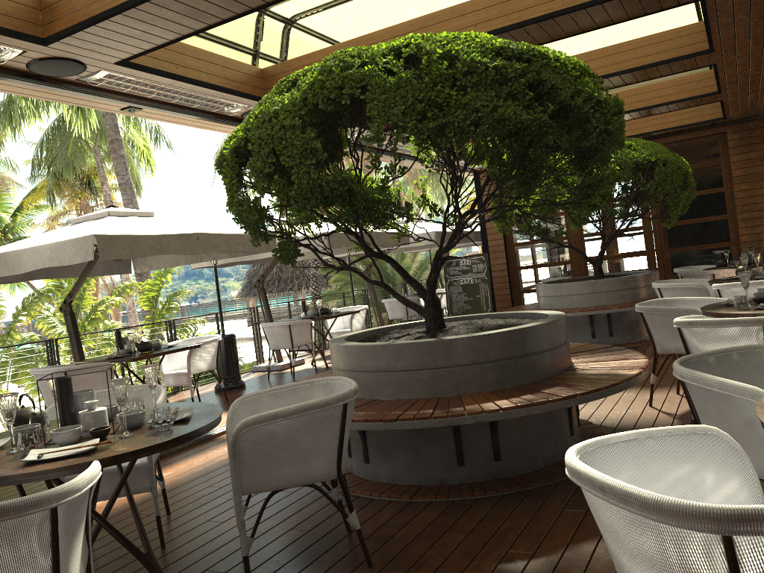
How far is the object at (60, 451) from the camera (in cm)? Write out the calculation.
Opposite edges: (25, 457), (98, 445)
Physical size ≈ 27.3 cm
Apparent size = √((98 − 25)² + (457 − 445)²) = 74 px
Focal length ≈ 660 px
Distance from the camera = focal length × physical size / apparent size = 660 × 27.3 / 74 = 243.5 cm
